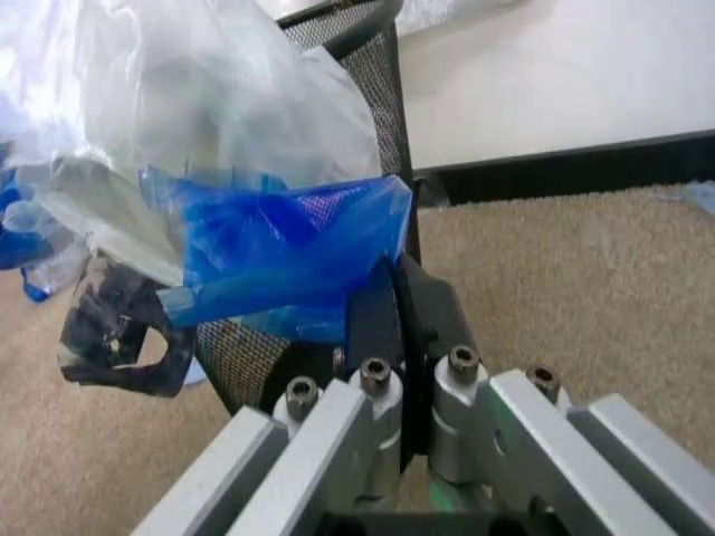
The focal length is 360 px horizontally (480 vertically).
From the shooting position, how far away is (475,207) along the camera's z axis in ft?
1.75

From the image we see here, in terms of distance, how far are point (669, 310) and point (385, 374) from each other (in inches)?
15.19

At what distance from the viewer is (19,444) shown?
502 mm

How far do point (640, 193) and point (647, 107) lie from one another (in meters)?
0.08

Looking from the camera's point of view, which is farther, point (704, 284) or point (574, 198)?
point (574, 198)

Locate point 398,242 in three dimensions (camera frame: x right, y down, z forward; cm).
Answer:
(1.6, -0.7, 12.5)

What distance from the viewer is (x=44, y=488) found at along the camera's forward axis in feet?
1.44

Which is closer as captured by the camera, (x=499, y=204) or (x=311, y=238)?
(x=311, y=238)

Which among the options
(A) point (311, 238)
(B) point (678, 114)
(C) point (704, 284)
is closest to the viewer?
(A) point (311, 238)

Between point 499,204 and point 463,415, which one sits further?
point 499,204

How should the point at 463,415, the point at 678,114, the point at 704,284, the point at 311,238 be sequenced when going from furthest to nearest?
the point at 678,114 → the point at 704,284 → the point at 311,238 → the point at 463,415

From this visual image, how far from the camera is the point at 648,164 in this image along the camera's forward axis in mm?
438

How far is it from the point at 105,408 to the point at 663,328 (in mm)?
660

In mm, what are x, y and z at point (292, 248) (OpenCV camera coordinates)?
(-19, -6, 119)

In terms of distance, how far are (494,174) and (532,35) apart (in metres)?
0.14

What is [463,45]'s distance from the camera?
45.3cm

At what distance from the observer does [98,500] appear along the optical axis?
40.1 cm

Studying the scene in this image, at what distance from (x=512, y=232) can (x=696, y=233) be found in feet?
0.60

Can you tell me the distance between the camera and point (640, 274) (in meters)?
0.37

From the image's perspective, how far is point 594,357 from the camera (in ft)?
1.09

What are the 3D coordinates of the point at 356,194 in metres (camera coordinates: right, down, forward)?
(0.002, -0.019, 0.119)

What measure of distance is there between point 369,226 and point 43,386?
696 millimetres

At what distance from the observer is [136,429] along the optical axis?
45.7cm
